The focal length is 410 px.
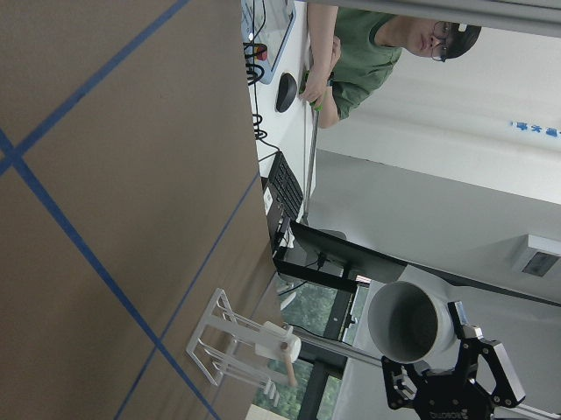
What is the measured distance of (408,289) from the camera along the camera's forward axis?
0.48 metres

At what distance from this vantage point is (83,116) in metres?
0.38

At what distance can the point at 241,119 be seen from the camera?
28.00 inches

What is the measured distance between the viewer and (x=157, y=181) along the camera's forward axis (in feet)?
1.72

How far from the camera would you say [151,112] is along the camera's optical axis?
47.5 cm

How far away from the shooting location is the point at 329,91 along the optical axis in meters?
1.41

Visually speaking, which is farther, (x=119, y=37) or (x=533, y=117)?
(x=533, y=117)

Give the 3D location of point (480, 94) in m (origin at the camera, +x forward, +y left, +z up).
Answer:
(2.563, -1.258, 0.747)

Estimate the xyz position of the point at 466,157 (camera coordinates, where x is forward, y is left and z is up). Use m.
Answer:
(2.365, -1.078, 0.317)

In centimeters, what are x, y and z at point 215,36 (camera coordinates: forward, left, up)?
(56.1, 9.0, 24.3)

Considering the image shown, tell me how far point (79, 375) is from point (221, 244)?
347mm

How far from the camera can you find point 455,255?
276.7 cm

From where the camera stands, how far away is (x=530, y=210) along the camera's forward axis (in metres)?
2.24

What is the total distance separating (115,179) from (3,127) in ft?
0.47

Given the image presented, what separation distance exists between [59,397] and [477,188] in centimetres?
227.5

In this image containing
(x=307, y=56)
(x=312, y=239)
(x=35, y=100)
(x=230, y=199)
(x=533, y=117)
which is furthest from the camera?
(x=533, y=117)

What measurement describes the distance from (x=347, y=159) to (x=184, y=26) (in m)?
2.04

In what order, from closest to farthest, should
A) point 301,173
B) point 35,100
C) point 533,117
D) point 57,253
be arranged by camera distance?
point 35,100 < point 57,253 < point 301,173 < point 533,117

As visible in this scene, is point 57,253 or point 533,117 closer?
point 57,253

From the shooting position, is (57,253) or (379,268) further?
(379,268)

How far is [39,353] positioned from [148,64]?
0.32 metres

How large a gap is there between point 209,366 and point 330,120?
3.244 feet

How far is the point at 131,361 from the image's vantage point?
1.881ft
